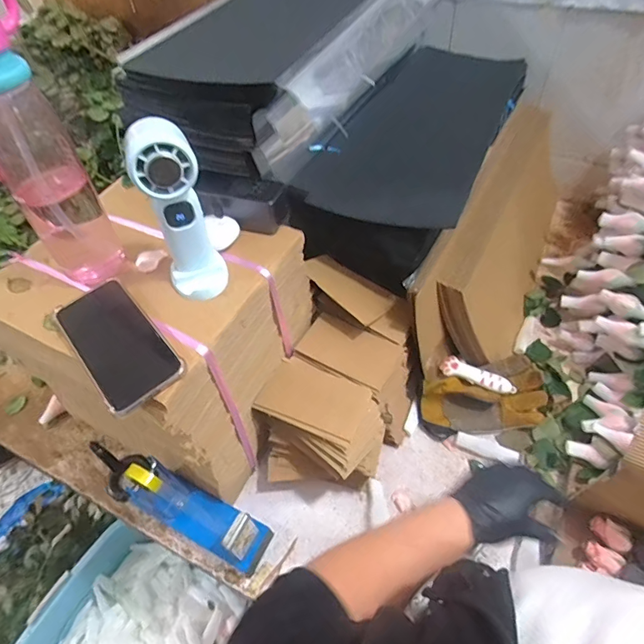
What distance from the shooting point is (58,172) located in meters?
0.430

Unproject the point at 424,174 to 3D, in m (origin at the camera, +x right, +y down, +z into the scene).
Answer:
(0.183, -0.264, 0.770)

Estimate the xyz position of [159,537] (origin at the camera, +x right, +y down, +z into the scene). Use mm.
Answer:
(-231, 306, 614)

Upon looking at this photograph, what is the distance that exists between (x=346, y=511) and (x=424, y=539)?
24.0cm

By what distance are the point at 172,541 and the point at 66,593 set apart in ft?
2.264

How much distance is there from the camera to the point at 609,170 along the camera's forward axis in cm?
90.3

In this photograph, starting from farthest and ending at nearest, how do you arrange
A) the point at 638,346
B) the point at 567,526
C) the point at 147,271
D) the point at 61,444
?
the point at 61,444 → the point at 638,346 → the point at 567,526 → the point at 147,271

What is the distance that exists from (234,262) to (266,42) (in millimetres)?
828

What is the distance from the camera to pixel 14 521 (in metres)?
1.498

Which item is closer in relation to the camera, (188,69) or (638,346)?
(638,346)

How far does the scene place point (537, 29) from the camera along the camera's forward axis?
2.582 ft

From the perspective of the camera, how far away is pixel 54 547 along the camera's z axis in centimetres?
132.5

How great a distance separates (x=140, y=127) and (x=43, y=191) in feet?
0.417

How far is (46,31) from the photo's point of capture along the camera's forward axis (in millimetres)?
1179

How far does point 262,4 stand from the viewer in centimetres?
99.8

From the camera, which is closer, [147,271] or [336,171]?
[147,271]

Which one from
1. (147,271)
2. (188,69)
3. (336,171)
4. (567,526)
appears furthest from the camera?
(188,69)

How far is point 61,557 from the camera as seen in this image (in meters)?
1.313

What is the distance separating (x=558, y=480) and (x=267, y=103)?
643 mm

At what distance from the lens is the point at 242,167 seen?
1.859ft

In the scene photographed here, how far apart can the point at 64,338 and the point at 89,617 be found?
3.039 ft

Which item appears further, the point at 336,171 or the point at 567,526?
the point at 336,171

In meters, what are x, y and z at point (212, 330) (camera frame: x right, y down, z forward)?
(-0.118, 0.009, 0.467)
